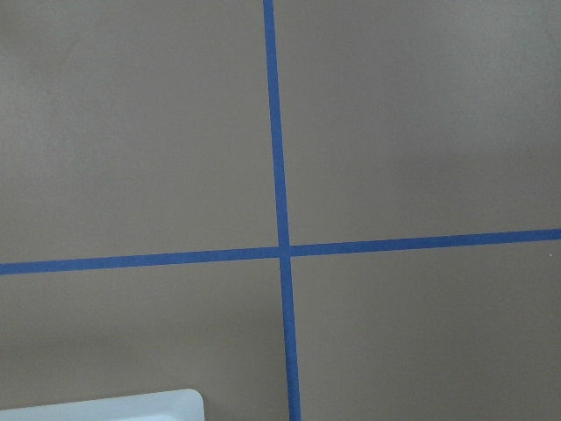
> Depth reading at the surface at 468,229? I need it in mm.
370 mm
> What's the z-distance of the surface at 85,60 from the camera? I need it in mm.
396 mm
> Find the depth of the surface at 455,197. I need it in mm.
375 mm
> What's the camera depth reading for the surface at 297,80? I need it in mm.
393 mm
